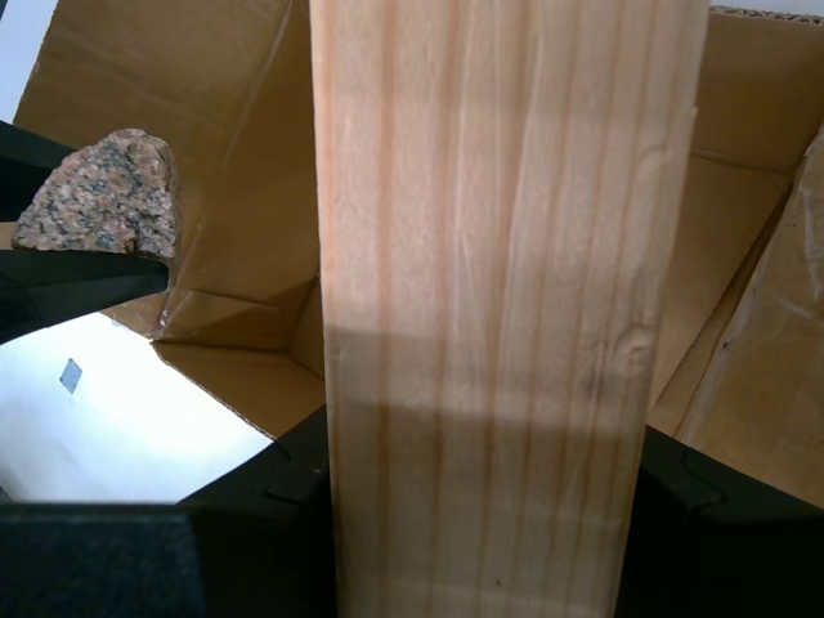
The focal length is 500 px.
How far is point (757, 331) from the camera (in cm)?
13.4
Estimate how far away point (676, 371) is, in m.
0.24
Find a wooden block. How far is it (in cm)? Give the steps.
Location: (505, 140)
Edges: (323, 309), (657, 309)
Span in the image = 657 - 323 = 334 px
Physical span ~ 4.1 cm
Depth = focal length * physical span / span in the image = 500 * 4.1 / 334 = 6.1 cm
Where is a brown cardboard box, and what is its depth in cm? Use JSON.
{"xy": [213, 76], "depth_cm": 22.9}
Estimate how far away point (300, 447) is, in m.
0.07
